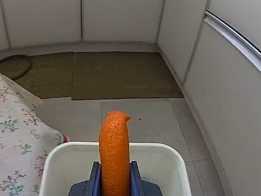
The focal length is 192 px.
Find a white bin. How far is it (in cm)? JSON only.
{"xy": [175, 162], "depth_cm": 30.6}
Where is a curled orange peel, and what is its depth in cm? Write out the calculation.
Pixel: (115, 165)
Edge pixels: (101, 173), (129, 173)
Span in the image = 129 − 101 = 28 px
Physical span ≈ 1.6 cm
Depth = focal length × physical span / span in the image = 192 × 1.6 / 28 = 11.0 cm
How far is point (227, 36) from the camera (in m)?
0.41
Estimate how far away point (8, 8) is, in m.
0.71
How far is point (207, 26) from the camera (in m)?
0.50
